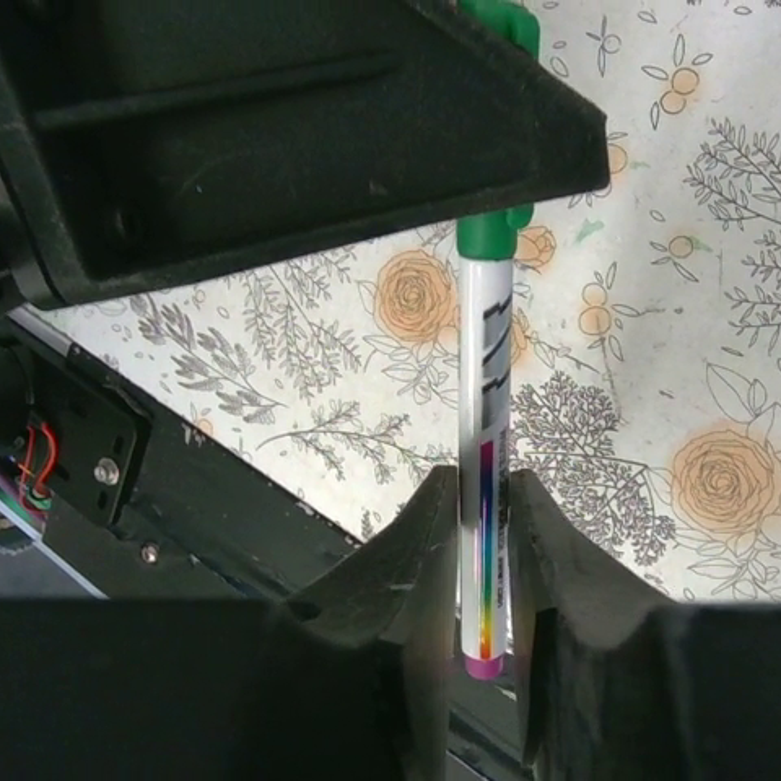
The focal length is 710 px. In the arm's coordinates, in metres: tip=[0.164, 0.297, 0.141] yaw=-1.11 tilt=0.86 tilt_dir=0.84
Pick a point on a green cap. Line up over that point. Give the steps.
Green cap: at (488, 231)
Going straight down, the gripper lands at: (628, 415)
Gap right in the picture: about 0.011 m, after correcting for the viewing angle (in raw pixels, the point is left of the landing spot)
Gap up in the picture: about 0.049 m
Picture right, in the arm's axes = (cos(yaw), sin(yaw)) = (cos(-1.11), sin(-1.11)) = (0.445, -0.896)
Picture up, in the arm's axes = (-sin(yaw), cos(yaw)) = (0.896, 0.445)
Move = gap right * picture right + gap up * picture up = 0.011 * (0.445, -0.896) + 0.049 * (0.896, 0.445) = (0.049, 0.012) m
New position = tip + move = (0.164, 0.297) + (0.049, 0.012) = (0.213, 0.309) m
Distance to move = sqrt(0.049^2 + 0.012^2) = 0.050 m
Already lined up (within 0.02 m)? 0.050 >= 0.02, so no
